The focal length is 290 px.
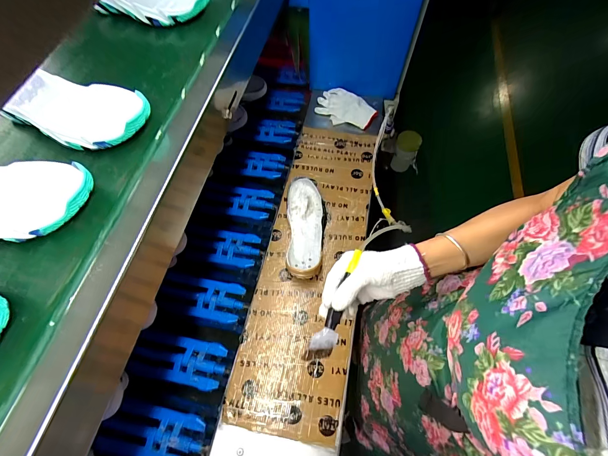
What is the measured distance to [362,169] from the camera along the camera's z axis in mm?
845

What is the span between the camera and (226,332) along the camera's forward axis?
2.848 ft

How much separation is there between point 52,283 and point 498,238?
539 mm

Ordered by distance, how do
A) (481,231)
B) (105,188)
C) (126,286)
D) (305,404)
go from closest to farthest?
(105,188) < (481,231) < (305,404) < (126,286)

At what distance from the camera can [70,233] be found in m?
0.332

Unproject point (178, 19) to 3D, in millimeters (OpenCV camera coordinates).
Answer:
(-215, -357, 505)

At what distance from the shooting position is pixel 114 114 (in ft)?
1.239

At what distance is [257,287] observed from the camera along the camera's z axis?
2.257 feet

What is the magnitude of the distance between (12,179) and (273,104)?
83.0 centimetres

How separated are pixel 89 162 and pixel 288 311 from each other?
0.463 metres

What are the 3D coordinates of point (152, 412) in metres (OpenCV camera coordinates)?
(-0.317, 0.387, 0.618)

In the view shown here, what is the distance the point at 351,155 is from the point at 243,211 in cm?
35.1

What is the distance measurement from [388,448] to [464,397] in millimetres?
398

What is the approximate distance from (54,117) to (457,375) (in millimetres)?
551

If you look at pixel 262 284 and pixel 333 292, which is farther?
pixel 262 284

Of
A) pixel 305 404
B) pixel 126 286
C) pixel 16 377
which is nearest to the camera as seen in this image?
pixel 16 377

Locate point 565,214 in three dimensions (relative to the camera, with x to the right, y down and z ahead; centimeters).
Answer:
(19.4, -1.0, 21.9)

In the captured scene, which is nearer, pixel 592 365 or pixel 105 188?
pixel 592 365

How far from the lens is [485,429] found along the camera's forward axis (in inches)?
8.36

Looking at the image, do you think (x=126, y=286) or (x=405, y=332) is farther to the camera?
(x=126, y=286)

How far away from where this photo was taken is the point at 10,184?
336 millimetres

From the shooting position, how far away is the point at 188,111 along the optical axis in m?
0.419

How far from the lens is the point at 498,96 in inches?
91.15
